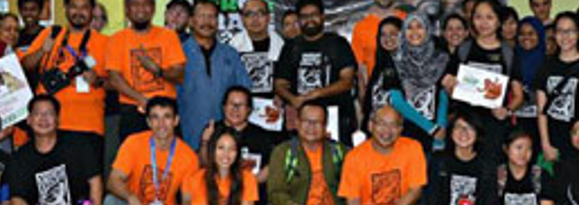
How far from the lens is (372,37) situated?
6647mm

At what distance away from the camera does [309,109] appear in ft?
18.8

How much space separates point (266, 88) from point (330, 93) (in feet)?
1.46

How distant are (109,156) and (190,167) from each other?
99 centimetres

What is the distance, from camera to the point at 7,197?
5509 mm

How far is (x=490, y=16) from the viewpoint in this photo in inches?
237

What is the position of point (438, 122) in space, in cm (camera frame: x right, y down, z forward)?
(92, 13, 608)

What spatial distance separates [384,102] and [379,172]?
2.11 ft

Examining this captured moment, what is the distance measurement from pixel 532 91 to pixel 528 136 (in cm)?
60

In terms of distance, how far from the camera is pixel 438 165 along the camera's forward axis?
5812 millimetres

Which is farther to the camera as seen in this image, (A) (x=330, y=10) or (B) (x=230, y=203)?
(A) (x=330, y=10)

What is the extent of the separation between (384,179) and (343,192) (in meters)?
0.25

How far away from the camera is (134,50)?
20.0ft

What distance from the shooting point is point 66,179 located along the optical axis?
5474mm

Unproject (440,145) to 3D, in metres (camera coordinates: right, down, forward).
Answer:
(0.94, 0.27, 6.15)

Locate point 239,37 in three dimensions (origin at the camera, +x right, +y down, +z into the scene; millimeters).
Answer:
(-336, -443, 6699)

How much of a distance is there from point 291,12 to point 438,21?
1.40 metres

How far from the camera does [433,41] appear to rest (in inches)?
242

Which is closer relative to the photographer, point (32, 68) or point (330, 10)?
point (32, 68)

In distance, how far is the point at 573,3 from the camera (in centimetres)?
846
